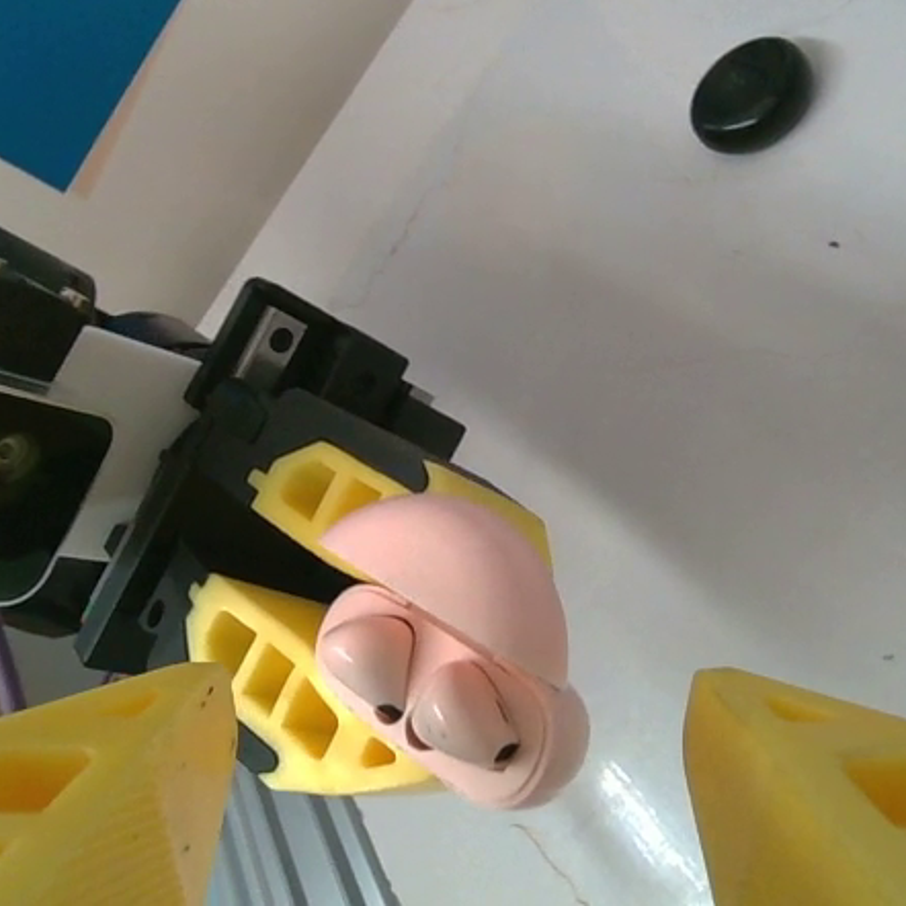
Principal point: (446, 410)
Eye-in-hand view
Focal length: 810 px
Prompt: From the gripper camera's point of view, where exactly is the pale pink earbud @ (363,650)? Please answer with x, y, z in centimeters using the axes x right, y down, z forward.
Response: (-1.3, 3.7, 12.4)

